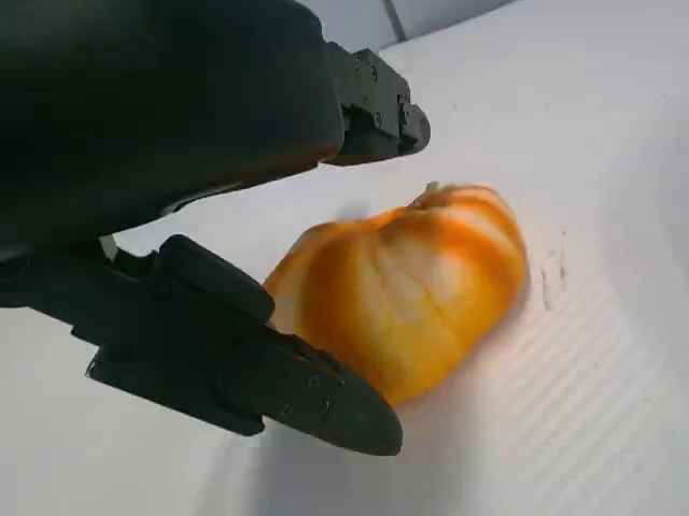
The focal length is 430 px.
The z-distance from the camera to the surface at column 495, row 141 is 25.1cm.
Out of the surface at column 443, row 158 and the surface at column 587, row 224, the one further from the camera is the surface at column 443, row 158.
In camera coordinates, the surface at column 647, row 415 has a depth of 12.2cm.
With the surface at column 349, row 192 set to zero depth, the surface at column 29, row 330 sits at 8.9cm.
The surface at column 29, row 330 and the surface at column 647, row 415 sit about 45.7cm from each other.
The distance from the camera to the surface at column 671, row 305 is 14.1cm.
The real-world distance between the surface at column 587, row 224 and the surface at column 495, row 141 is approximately 9.1cm.
